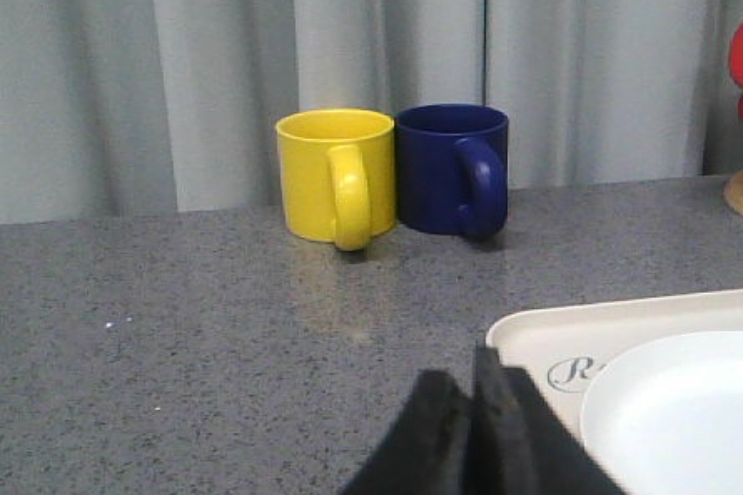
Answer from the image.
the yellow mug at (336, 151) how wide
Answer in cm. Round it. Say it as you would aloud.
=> eight centimetres
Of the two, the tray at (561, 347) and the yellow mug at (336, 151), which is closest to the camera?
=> the tray
